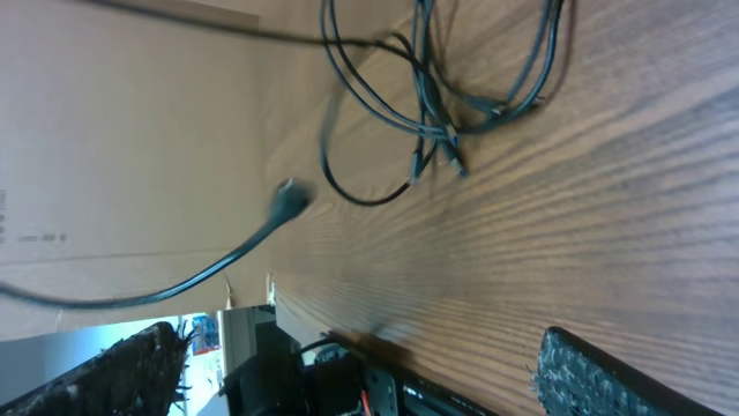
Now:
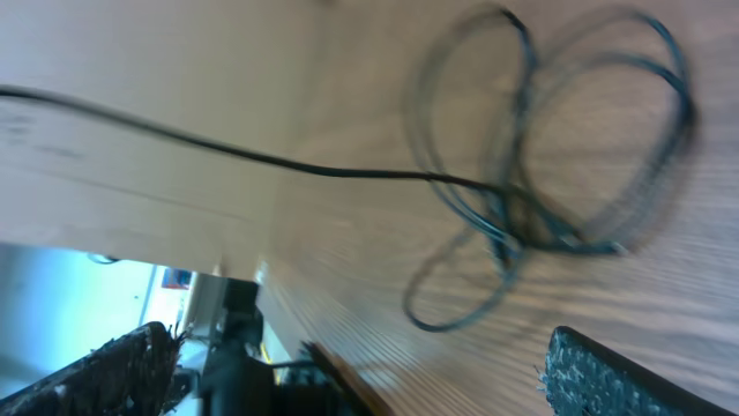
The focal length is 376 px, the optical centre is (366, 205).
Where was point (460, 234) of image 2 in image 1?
[415, 161]
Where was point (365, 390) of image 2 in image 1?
[384, 346]
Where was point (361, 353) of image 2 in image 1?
[373, 315]
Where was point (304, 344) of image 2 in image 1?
[323, 334]
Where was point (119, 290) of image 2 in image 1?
hidden
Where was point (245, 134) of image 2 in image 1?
[215, 169]
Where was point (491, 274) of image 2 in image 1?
[451, 182]
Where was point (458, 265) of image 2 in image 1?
[422, 189]
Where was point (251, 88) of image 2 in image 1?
[207, 124]
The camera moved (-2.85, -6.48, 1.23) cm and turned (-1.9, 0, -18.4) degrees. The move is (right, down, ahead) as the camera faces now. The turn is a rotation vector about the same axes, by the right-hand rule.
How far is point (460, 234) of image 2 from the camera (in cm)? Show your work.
Same point in image 1: (415, 161)
Lens distortion: small
With the camera's turn undone = (415, 161) rotated by (1.9, 0, 18.4) degrees = (429, 166)
Parallax in y = 166 - 234 = -68 px
Pixels from centre = 166 - 205 = -39 px
Depth = (focal length * move down - pixels from centre * move ahead) / parallax = (376 * (-6.48) - (-39) * 1.23) / (-68) = (-2436.48 - (-47.97)) / (-68) = -2388.51 / (-68) = 35.1 cm
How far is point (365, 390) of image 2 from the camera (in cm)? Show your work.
Same point in image 1: (384, 346)
Lens distortion: small
With the camera's turn undone = (384, 346) rotated by (1.9, 0, 18.4) degrees = (341, 331)
Parallax in y = 331 - 390 = -59 px
Pixels from centre = 331 - 205 = 126 px
Depth = (focal length * move down - pixels from centre * move ahead) / parallax = (376 * (-6.48) - 126 * 1.23) / (-59) = (-2436.48 - 154.98) / (-59) = -2591.46 / (-59) = 43.9 cm
